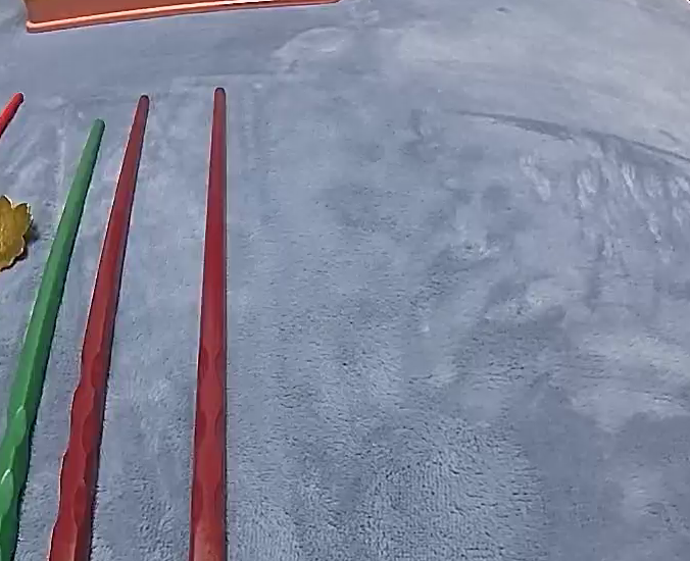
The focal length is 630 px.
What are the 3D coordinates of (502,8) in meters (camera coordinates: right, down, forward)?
(0.098, -0.167, 0.350)

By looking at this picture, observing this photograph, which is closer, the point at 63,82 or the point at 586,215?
the point at 586,215

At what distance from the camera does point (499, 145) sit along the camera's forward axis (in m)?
0.233

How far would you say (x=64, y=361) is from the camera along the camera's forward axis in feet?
0.508

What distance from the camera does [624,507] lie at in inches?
5.14

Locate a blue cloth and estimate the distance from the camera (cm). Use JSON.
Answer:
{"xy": [529, 379], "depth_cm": 15.5}

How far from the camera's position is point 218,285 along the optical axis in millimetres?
175

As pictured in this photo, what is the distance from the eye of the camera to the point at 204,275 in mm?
178

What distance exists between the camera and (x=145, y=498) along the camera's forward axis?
128 mm

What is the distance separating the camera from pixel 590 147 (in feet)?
0.784

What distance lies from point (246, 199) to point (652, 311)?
130 millimetres

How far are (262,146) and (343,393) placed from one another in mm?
111

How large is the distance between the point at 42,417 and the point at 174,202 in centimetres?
8.7

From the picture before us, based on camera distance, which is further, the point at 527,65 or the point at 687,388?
the point at 527,65

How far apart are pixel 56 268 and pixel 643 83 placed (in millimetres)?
289

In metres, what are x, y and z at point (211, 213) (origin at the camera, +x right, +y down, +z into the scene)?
(-0.041, -0.022, 0.198)

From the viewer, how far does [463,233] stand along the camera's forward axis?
194 millimetres

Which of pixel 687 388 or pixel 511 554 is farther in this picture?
pixel 687 388
